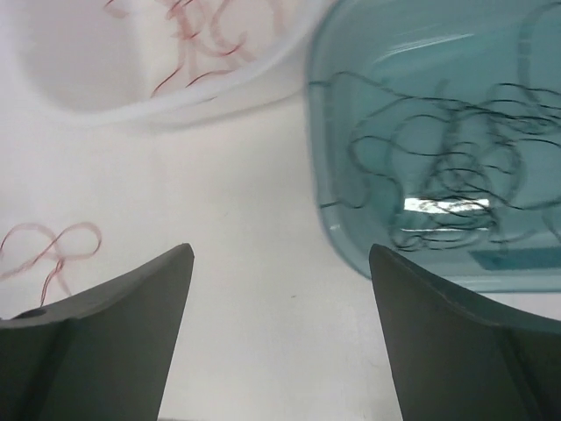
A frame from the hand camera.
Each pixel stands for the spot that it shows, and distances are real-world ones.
The Euclidean distance from point (71, 352) to point (104, 64) measures 40 centimeters.
Measured point to point, point (153, 32) and point (10, 173) are 30 centimeters apart.
Between point (104, 64) and point (133, 302), the object deeper in the scene is point (104, 64).
Point (93, 115) lies at roughly 27 centimeters from the camera.
Measured from the camera, point (406, 40) is 33 centimeters away.
